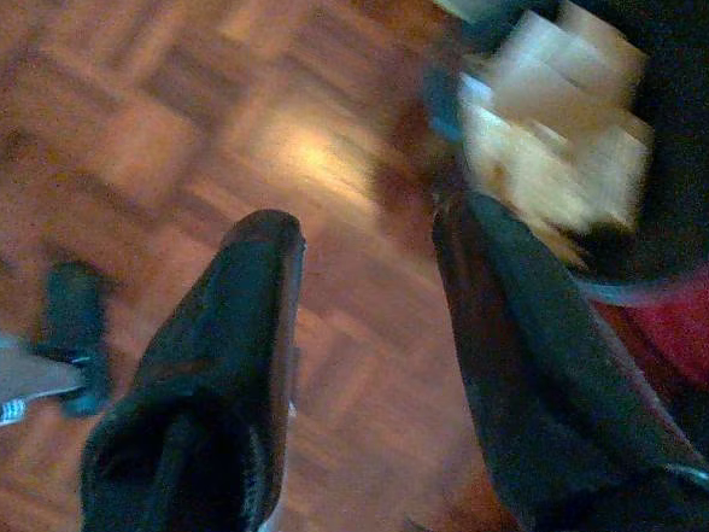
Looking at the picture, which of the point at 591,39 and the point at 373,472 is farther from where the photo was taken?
the point at 373,472

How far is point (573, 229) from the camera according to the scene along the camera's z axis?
492 mm

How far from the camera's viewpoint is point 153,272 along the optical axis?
0.652 meters

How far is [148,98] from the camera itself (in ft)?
2.070

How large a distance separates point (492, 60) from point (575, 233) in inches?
7.64

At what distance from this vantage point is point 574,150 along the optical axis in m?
0.492

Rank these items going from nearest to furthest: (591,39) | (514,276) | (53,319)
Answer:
(514,276) < (591,39) < (53,319)

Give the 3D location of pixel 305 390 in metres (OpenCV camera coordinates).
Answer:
(-0.069, 0.174, 0.677)

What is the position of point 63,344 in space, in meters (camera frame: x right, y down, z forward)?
(-0.366, 0.099, 0.608)

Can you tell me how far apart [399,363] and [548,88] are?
1.341ft

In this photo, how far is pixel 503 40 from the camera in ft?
1.499

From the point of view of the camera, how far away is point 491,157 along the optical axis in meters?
0.487

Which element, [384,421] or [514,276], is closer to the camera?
[514,276]

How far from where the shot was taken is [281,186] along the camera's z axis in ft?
2.138

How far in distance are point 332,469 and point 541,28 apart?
613 mm

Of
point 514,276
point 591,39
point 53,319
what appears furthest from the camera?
point 53,319

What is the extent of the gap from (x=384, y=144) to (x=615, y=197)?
1.004ft

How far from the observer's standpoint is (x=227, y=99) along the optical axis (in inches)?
25.10

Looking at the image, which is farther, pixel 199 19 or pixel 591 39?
pixel 199 19

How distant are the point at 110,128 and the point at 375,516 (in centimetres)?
66.3

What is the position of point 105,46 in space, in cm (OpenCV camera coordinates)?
(-32.5, -28.7, 62.2)

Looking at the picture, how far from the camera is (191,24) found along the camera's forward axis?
630 mm

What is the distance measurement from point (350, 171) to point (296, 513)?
0.495 meters
